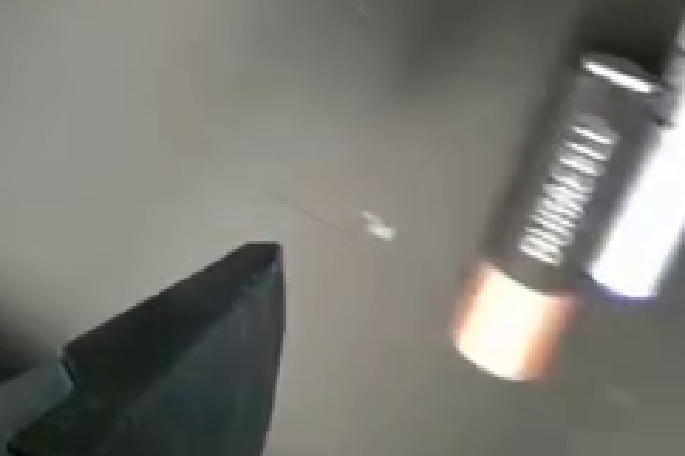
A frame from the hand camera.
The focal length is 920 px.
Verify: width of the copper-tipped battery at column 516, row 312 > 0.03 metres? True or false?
false

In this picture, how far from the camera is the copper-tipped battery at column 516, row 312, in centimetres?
around 13.1 centimetres

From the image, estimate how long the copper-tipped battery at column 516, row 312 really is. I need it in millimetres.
around 50 millimetres

